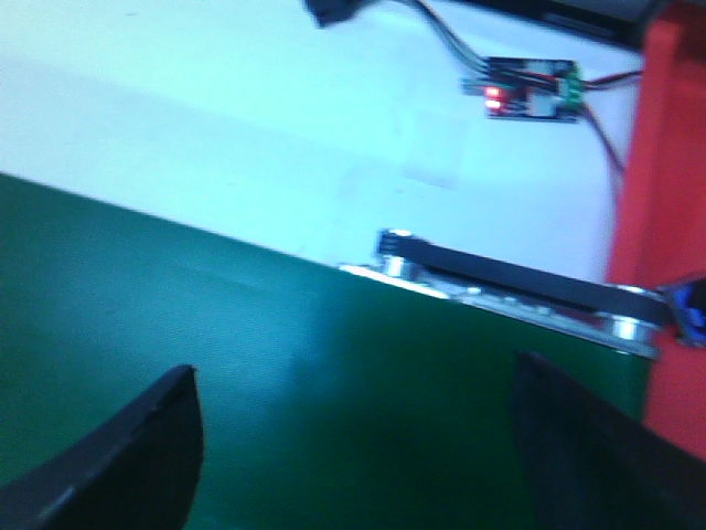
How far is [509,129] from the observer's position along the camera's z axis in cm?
29.8

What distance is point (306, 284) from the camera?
0.709 ft

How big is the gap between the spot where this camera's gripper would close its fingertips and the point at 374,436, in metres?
0.100

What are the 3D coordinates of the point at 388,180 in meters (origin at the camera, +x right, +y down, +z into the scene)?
(0.021, -0.039, 0.295)

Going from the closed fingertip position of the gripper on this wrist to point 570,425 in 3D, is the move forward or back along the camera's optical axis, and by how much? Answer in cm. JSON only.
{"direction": "back", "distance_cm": 2.9}

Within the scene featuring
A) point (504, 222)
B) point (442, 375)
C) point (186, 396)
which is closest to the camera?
point (186, 396)

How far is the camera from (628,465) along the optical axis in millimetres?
72

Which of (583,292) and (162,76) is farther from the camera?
(162,76)

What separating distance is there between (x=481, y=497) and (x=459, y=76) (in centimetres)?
21.3

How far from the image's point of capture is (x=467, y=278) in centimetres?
23.1

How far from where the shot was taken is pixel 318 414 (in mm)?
210

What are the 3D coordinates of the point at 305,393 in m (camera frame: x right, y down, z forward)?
(-0.017, 0.055, 0.211)

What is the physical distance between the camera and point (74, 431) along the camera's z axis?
0.211 metres

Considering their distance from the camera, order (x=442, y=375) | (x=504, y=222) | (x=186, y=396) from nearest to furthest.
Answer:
1. (x=186, y=396)
2. (x=442, y=375)
3. (x=504, y=222)

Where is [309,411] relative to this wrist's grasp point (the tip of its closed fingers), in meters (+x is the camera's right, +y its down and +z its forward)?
(-0.019, 0.029, 0.093)

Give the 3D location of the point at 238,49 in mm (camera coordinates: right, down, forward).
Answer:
(-63, -114, 308)

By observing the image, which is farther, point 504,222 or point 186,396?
point 504,222

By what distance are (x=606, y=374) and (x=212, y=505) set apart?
15.7 centimetres

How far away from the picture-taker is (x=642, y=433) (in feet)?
0.265

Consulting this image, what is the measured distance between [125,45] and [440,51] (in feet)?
0.584

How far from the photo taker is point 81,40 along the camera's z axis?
12.24 inches

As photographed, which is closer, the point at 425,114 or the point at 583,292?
the point at 583,292

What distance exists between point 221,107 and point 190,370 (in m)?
0.223

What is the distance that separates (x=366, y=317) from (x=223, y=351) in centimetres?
5.8

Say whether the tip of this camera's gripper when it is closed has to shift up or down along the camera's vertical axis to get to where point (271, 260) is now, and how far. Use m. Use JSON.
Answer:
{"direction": "up", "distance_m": 0.029}

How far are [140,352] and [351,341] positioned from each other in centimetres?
8.3

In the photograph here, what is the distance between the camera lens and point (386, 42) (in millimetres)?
307
